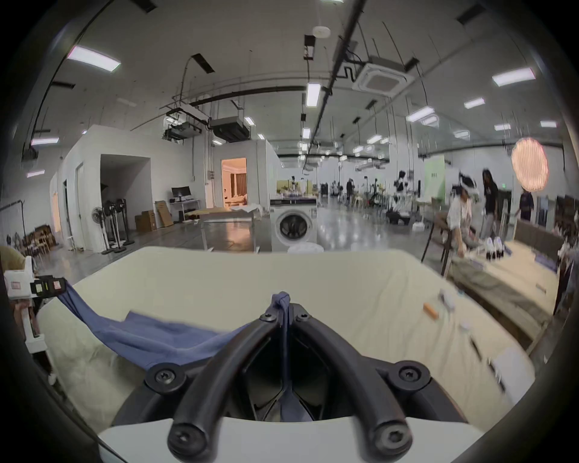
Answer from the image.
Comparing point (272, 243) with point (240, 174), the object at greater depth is point (240, 174).
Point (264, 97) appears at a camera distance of 6.13 metres.
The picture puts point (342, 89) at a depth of 5.24 metres.
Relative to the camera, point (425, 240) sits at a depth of 2.85 metres.
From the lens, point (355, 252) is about 0.98 metres away.
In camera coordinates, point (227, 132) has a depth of 5.28 metres.
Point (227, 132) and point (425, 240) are 6.77 metres apart.
